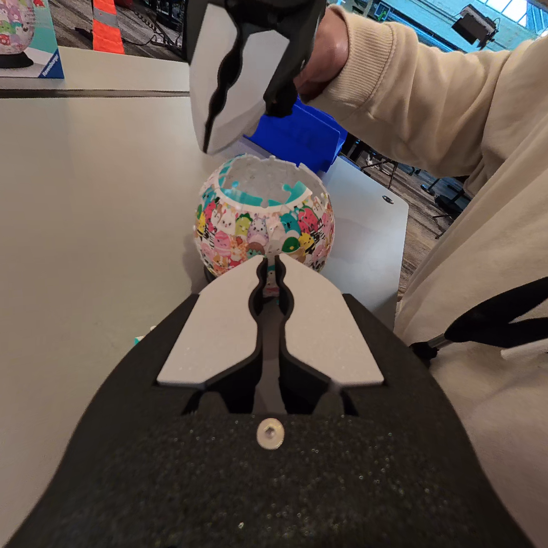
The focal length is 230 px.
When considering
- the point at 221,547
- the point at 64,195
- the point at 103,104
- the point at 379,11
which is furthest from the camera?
the point at 379,11

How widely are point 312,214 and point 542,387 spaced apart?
0.175m

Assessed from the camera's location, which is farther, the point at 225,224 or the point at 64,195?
the point at 64,195

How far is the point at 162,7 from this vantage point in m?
3.693

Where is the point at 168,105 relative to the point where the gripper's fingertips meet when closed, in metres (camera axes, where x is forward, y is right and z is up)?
(0.315, -0.209, 0.326)

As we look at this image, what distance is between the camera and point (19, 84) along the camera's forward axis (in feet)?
1.048

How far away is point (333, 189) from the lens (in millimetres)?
515

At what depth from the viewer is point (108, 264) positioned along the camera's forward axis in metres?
0.212

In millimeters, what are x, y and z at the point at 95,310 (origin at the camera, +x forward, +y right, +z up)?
(185, -144, -29)

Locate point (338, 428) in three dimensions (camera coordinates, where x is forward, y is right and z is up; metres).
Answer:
(0.050, 0.014, -0.033)

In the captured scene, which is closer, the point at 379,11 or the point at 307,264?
the point at 307,264

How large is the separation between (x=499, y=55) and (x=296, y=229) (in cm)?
33.3

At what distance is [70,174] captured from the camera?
0.259 m

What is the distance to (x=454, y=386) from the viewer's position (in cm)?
18.1

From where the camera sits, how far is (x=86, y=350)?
16.7cm

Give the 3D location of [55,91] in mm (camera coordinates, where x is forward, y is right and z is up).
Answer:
(342, -325, 271)

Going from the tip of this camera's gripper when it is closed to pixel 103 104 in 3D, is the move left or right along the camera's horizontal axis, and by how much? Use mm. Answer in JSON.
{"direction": "left", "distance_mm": 273}

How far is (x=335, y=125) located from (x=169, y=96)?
0.391m

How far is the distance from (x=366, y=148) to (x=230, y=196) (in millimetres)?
3565

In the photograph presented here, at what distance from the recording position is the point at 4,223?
0.199 meters

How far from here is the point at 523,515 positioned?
124mm

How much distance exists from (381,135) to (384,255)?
0.201m

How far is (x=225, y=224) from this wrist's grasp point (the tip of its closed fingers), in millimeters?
45

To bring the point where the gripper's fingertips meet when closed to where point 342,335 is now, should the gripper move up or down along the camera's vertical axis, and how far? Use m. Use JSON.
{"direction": "down", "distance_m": 0.030}

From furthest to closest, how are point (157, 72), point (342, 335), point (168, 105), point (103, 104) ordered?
point (157, 72) → point (168, 105) → point (103, 104) → point (342, 335)

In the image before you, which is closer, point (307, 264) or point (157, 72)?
point (307, 264)

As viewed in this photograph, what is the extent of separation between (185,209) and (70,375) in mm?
207
